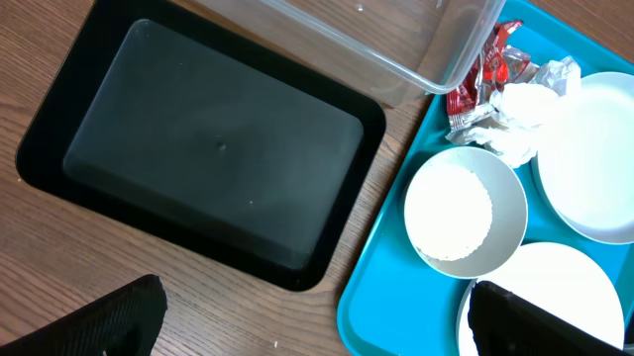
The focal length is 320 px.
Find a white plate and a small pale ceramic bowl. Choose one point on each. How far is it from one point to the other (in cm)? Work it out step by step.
White plate: at (581, 163), depth ≈ 35.8 cm
Small pale ceramic bowl: at (476, 159), depth ≈ 31.0 cm
Difference across the image ≈ 14.3 cm
Depth difference = 35.8 − 31.0 = 4.8 cm
Distance = √(difference across the image² + depth difference²) = √(14.3² + 4.8²) = 15.1 cm
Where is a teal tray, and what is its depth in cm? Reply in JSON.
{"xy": [397, 311], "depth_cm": 32.8}
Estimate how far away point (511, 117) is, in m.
0.304
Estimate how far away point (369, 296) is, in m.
0.325
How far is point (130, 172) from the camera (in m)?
0.301
